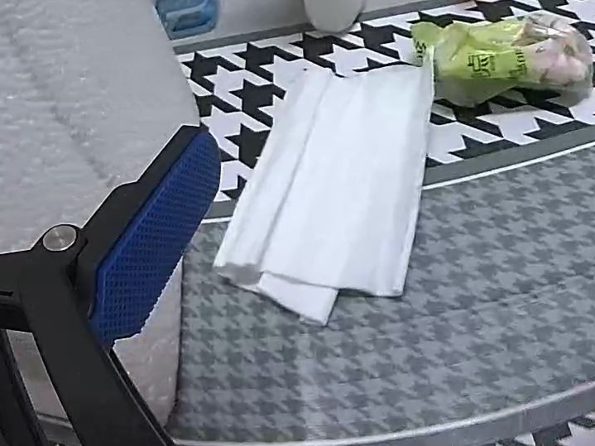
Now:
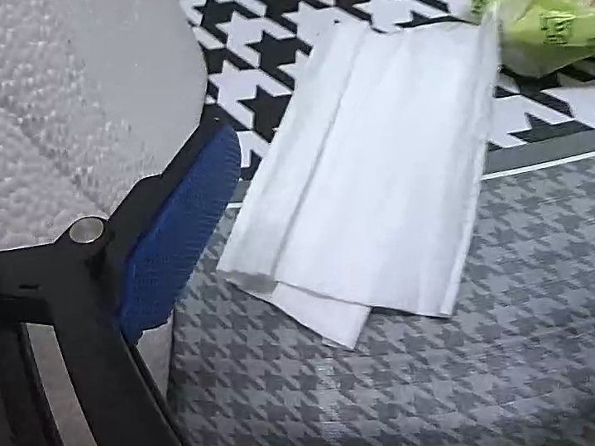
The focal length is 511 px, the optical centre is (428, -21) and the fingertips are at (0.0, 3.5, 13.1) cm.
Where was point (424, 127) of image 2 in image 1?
[377, 149]
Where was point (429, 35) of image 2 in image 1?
[381, 77]
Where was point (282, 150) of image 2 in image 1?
[263, 173]
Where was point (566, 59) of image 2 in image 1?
[494, 90]
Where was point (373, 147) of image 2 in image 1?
[337, 166]
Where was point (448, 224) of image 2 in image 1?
[398, 224]
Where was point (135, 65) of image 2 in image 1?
[143, 103]
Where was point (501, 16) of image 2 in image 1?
[437, 57]
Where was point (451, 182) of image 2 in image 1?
[401, 191]
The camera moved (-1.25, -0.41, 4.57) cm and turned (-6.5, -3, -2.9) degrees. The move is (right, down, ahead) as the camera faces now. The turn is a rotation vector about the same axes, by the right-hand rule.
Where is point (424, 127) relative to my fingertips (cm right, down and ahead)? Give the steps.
In image 1: (377, 149)
Lens distortion: too large to triangulate
Depth by eye ≈ 17.4 cm
Right of the camera ≈ -0.2 cm
Down from the camera ≈ 5.2 cm
Offset = (right, down, depth) - fingertips = (-0.2, 5.2, 17.4) - (0.0, 3.5, 13.1) = (-0.2, 1.7, 4.3) cm
Between the fingers? no
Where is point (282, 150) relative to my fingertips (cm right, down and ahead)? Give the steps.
In image 1: (263, 173)
Lens distortion: too large to triangulate
Depth by eye ≈ 17.0 cm
Right of the camera ≈ -5.2 cm
Down from the camera ≈ 6.1 cm
Offset = (right, down, depth) - fingertips = (-5.2, 6.1, 17.0) - (0.0, 3.5, 13.1) = (-5.2, 2.6, 3.9) cm
Between the fingers? no
